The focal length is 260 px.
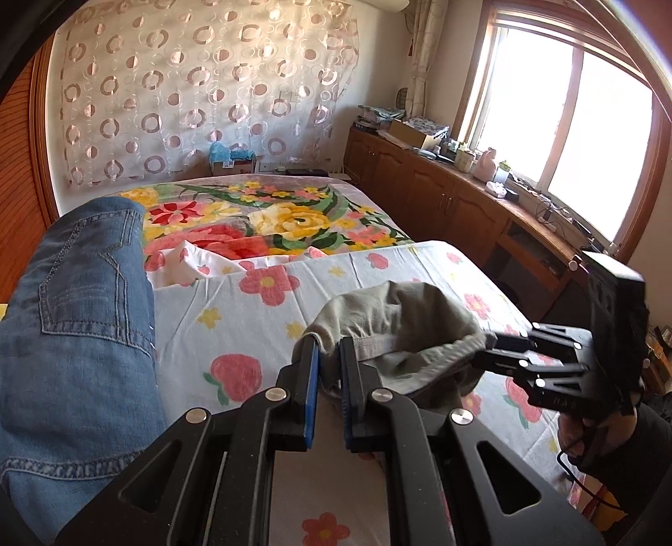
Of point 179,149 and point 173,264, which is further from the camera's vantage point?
point 179,149

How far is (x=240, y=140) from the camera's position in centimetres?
155.4

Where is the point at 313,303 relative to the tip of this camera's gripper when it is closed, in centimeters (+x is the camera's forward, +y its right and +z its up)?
(15.2, -1.8, 1.5)

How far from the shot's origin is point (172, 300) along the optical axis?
24.3 cm

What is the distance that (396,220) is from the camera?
1.703 m

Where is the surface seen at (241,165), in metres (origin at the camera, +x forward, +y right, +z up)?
(1.511, -0.584, 0.781)

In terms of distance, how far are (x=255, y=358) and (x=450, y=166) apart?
1.627m

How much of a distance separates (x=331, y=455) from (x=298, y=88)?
1.978 m

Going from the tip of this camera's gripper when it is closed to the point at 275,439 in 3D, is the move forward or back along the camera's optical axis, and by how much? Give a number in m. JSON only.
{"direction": "back", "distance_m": 0.067}

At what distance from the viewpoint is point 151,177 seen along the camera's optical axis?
4.480ft

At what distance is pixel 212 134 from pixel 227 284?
168.5cm

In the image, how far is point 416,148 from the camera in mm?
1445

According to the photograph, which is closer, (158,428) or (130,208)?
(158,428)

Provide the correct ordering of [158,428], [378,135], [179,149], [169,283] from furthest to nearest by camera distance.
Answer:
1. [378,135]
2. [179,149]
3. [169,283]
4. [158,428]

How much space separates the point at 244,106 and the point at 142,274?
1.762 meters

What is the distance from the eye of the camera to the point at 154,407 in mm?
119

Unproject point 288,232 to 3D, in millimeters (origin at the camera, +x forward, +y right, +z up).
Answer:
(833, -136, 170)

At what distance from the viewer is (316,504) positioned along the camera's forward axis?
139mm

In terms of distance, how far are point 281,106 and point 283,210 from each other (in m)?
1.105

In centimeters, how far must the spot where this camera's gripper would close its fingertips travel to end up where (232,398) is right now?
11.5

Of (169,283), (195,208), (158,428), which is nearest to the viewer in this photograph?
(158,428)

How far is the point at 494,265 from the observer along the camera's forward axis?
128.1 cm

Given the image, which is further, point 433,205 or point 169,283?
point 433,205

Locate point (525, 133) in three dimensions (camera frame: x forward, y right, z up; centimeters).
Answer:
(111.6, 126.0, 98.0)

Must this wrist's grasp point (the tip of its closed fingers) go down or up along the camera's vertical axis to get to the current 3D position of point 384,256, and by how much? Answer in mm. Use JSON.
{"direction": "up", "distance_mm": 76}

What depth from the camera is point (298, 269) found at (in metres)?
0.316

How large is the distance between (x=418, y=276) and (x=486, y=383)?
17.7 cm
